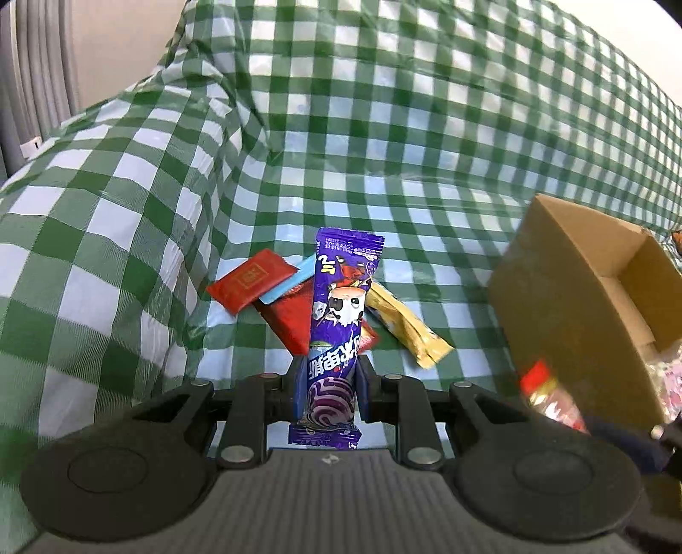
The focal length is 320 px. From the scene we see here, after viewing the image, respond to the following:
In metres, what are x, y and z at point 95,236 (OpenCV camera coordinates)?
(-0.138, -0.028, 0.144)

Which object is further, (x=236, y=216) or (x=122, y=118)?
(x=236, y=216)

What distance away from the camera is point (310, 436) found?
138 millimetres

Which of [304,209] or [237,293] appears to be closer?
[237,293]

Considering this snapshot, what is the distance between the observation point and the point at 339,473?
0.181 ft

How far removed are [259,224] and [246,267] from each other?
0.084 metres

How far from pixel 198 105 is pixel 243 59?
121mm

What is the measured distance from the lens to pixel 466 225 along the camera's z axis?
434mm

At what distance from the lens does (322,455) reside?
6.0cm

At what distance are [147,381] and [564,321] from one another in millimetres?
322

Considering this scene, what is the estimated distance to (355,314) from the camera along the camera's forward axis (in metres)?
0.149

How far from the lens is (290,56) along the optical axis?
359mm

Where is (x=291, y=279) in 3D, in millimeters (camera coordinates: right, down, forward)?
(-42, -6, 313)

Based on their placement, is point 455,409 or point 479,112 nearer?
point 455,409

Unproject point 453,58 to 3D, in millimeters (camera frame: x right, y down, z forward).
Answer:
(184, -346, 366)

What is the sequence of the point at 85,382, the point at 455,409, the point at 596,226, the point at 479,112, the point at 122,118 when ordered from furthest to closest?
the point at 479,112
the point at 596,226
the point at 122,118
the point at 85,382
the point at 455,409

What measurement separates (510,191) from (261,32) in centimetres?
48.8

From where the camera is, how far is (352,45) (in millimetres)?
355

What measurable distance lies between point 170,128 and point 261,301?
0.633 feet

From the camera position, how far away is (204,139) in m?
0.275

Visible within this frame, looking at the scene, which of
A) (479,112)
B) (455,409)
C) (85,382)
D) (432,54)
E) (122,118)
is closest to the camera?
(455,409)

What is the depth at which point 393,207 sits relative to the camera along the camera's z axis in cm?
43.9

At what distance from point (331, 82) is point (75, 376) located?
0.448m
